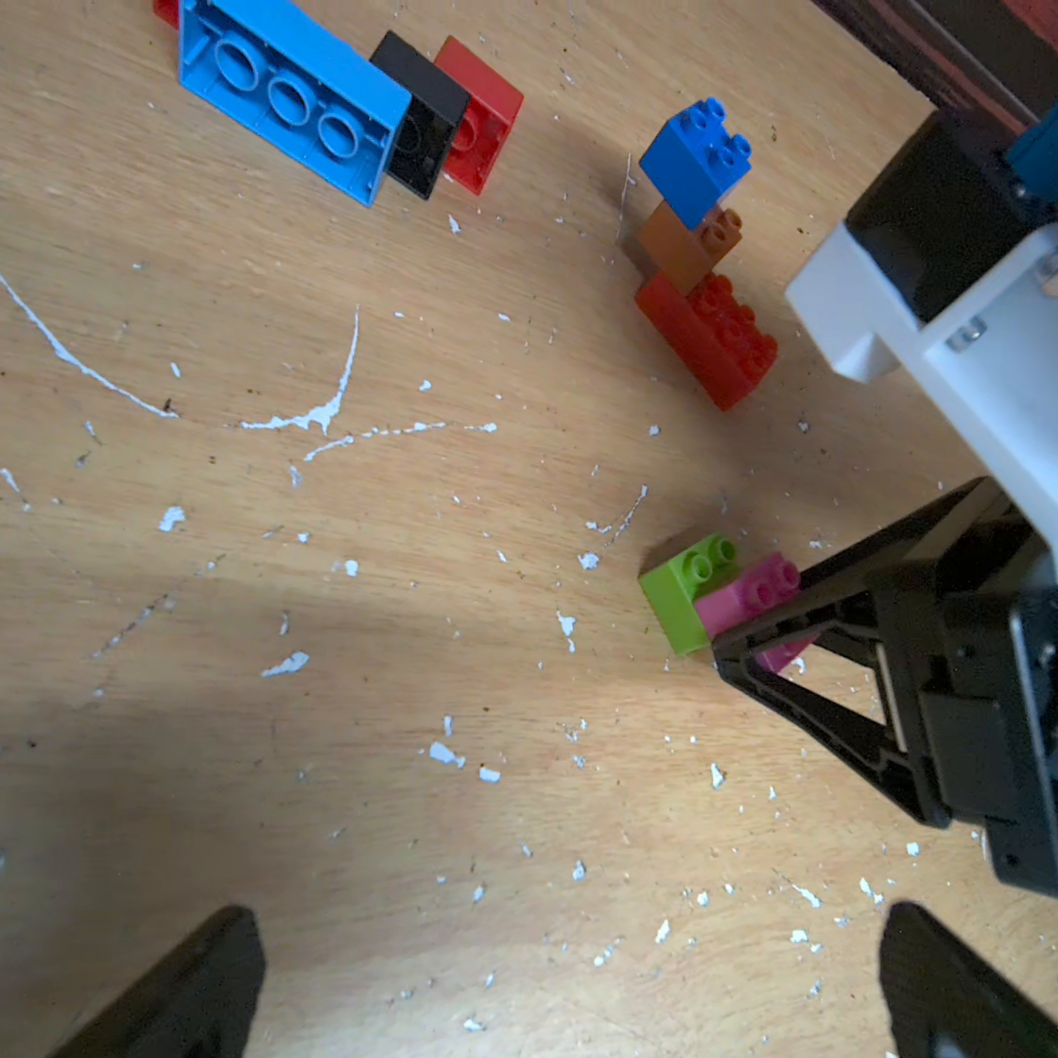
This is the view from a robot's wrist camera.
### If the image is given a quarter turn clockwise, would the long light-blue brick at column 285, row 96 end up below or above the long red brick at column 708, row 340?
A) above
B) below
A

### If the screen darkens row by row starting at the bottom, which of the black brick at column 424, row 112 or the long red brick at column 708, row 340 goes dark first?
A) the black brick
B) the long red brick
B

### If this photo were rotated 90 degrees clockwise, would the long light-blue brick at column 285, row 96 be above or below the long red brick at column 708, row 340?
A) above
B) below
A

### To have a horizontal scan of the image reach the small red brick at column 479, row 112 only after the green brick at column 688, row 589, should it begin at the right or left edge?
A) left
B) right
B

### Which way should the wrist camera pan, right or left, to bring the orange brick at column 688, row 241 to the middle of the image?
A) right
B) left
A

